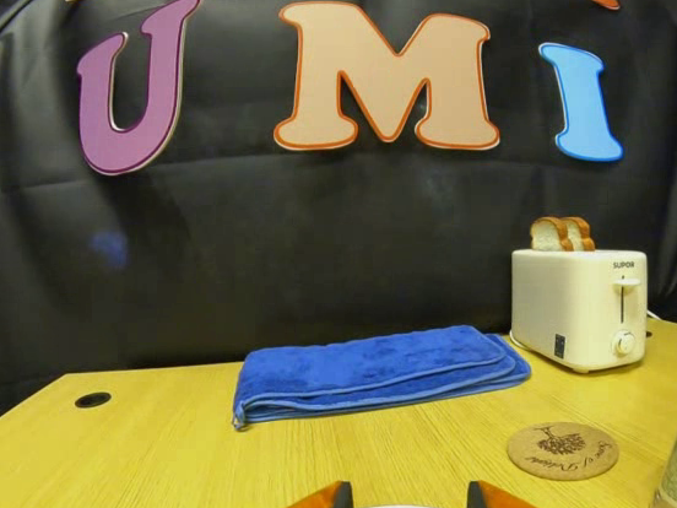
1. Depth reading at pixel 108,161?
21 inches.
2. From where this photo was taken, how far away is the wooden table located at 118,473?
10 inches.
3. Find the folded blue towel and give the pixel.
375,368
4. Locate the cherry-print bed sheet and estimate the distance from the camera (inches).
I can't spot any cherry-print bed sheet.
5. Point to the round cork coaster.
562,450
6. Locate a white toaster with one point.
580,295
